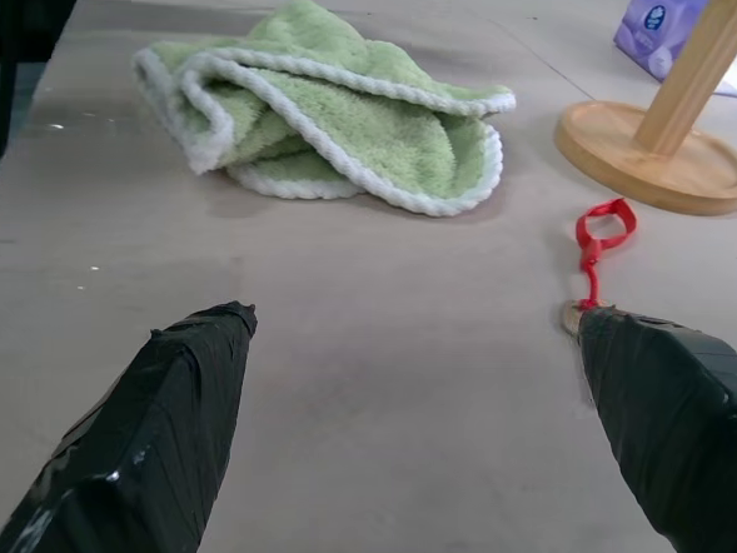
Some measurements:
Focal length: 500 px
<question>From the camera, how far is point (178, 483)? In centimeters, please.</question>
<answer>6.5 centimeters</answer>
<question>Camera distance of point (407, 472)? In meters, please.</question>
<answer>0.142 meters</answer>
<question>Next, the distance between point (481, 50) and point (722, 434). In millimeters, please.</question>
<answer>444 millimeters</answer>
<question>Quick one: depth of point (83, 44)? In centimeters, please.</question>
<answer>33.8 centimeters</answer>
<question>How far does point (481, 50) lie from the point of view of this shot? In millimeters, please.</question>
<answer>442 millimeters</answer>
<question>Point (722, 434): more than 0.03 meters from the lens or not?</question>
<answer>yes</answer>
